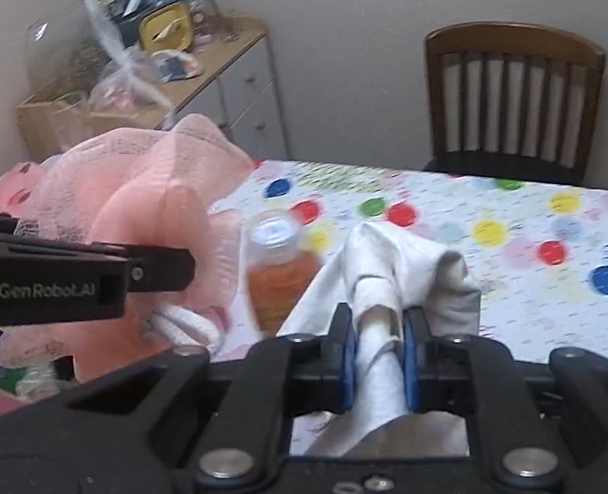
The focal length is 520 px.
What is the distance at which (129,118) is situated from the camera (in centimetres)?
85.1

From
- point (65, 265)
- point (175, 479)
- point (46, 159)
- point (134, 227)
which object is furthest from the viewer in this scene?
point (46, 159)

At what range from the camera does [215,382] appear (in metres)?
0.098

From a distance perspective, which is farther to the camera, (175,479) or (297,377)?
(297,377)

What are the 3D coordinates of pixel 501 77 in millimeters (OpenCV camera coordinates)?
(484, -418, 1160)

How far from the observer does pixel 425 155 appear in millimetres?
1390

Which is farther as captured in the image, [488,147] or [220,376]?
[488,147]

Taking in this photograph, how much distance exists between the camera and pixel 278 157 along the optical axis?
4.782 feet

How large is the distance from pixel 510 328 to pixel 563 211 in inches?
8.05

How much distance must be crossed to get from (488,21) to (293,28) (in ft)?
1.657

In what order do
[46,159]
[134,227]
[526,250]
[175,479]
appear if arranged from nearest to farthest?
[175,479]
[134,227]
[526,250]
[46,159]

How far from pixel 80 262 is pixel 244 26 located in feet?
4.153

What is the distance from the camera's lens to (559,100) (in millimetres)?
1126

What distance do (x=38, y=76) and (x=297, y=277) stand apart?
2.765ft

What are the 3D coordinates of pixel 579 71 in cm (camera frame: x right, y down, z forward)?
(64.8, -41.1, 104.6)

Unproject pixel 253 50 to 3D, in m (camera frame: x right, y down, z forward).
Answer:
(-0.136, -0.485, 1.221)

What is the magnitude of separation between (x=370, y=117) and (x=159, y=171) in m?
1.230

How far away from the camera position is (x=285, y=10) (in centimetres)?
123.9

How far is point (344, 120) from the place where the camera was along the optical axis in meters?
1.402

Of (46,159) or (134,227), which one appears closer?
(134,227)

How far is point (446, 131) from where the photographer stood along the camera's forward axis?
1.284 metres

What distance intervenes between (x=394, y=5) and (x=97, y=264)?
1.192m

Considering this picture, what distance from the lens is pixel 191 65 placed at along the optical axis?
3.408ft
